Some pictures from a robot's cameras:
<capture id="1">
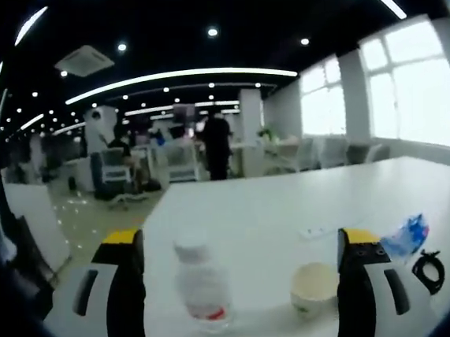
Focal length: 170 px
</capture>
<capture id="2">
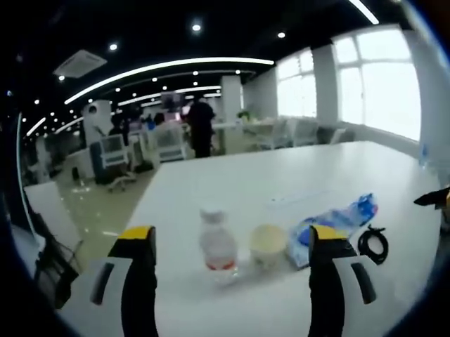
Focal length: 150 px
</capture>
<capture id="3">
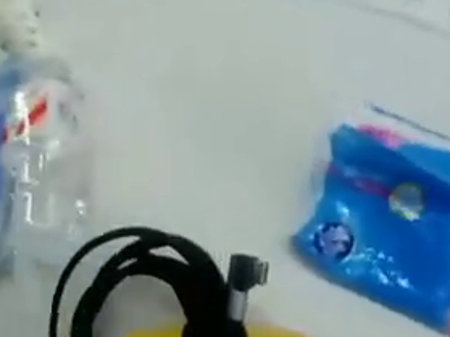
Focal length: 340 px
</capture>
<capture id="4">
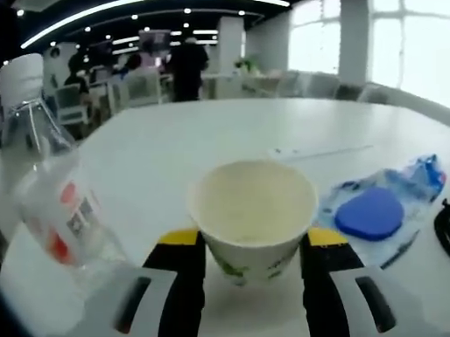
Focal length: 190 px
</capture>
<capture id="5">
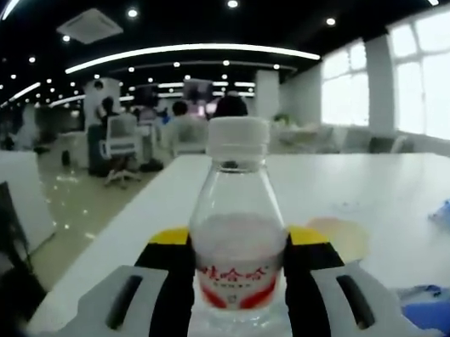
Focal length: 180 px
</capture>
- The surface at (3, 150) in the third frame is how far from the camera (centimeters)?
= 18
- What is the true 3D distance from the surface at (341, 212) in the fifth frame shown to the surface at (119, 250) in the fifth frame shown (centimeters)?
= 40
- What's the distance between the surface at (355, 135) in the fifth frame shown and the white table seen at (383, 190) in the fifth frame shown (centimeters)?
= 210
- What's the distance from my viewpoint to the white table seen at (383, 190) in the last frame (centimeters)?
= 37
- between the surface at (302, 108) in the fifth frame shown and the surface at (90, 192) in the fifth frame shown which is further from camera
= surface at (302, 108) in the fifth frame shown
